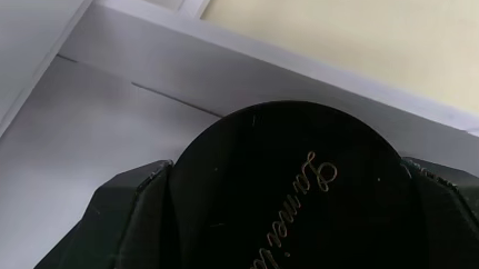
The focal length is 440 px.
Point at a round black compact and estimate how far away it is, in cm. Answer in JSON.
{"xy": [293, 246], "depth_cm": 8.0}
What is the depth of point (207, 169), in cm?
8.4
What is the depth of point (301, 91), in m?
0.10
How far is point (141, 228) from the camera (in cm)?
7.1
